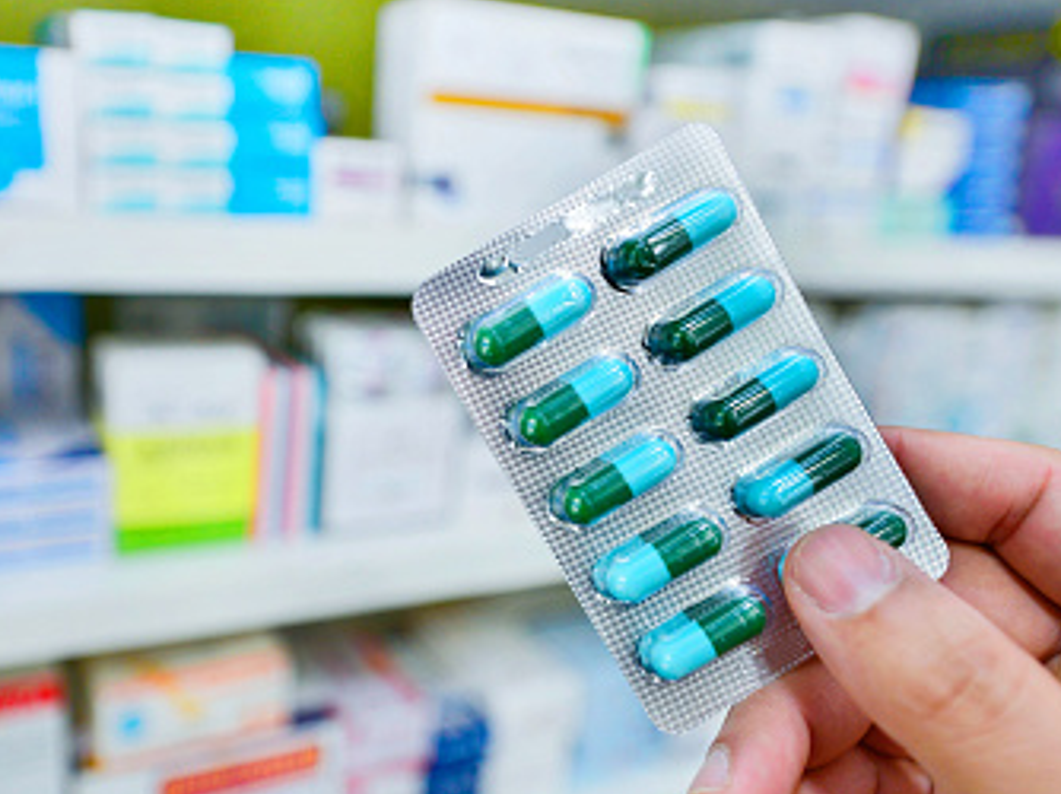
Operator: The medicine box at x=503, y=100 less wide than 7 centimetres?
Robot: no
